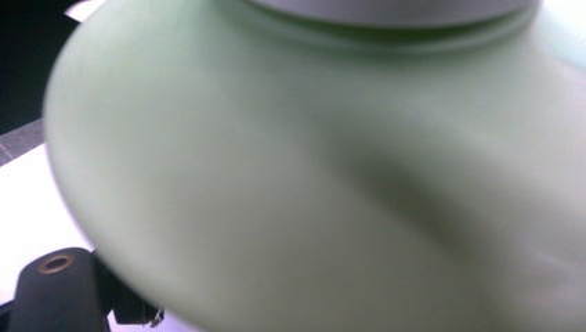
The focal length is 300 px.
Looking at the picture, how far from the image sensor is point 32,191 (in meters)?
0.337

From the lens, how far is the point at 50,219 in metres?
0.317

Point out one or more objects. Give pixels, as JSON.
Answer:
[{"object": "green bottle", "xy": [311, 172]}]

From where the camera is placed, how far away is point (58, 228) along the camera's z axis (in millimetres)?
311

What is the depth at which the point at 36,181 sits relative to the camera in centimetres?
34.5

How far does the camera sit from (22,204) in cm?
32.7

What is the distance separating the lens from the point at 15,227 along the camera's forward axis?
0.310 m
